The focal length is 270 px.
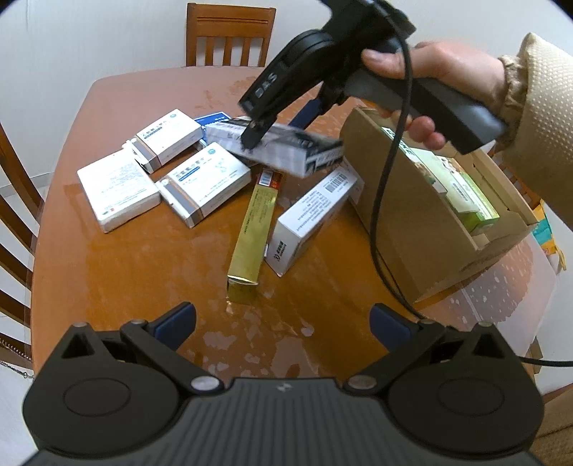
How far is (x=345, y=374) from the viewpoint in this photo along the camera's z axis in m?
0.205

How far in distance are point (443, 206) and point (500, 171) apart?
0.291 meters

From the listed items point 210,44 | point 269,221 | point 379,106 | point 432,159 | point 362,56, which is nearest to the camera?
point 362,56

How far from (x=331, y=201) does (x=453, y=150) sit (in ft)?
1.195

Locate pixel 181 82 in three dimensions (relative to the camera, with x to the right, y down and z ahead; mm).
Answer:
(-213, -330, 455)

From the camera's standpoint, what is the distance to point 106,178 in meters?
0.239

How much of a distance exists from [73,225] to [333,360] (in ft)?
0.959

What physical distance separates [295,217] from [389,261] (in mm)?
132

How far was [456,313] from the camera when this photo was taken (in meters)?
0.273

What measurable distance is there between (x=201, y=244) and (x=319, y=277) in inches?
4.68

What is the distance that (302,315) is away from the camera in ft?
0.755

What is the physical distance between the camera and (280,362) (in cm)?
20.0

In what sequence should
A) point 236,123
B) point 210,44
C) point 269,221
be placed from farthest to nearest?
point 210,44
point 236,123
point 269,221

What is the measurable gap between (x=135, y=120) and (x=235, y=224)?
0.876 feet

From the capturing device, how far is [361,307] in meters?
0.250

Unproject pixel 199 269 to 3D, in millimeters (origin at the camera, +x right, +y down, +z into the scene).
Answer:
(-76, 25, 232)

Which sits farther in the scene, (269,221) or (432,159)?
(432,159)

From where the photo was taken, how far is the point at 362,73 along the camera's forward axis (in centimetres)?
17.3

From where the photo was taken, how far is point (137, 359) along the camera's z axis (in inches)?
3.03

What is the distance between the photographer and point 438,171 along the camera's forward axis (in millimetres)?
352

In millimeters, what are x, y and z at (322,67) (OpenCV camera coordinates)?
(30, -133, 172)

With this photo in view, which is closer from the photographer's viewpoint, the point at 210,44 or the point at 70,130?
the point at 70,130
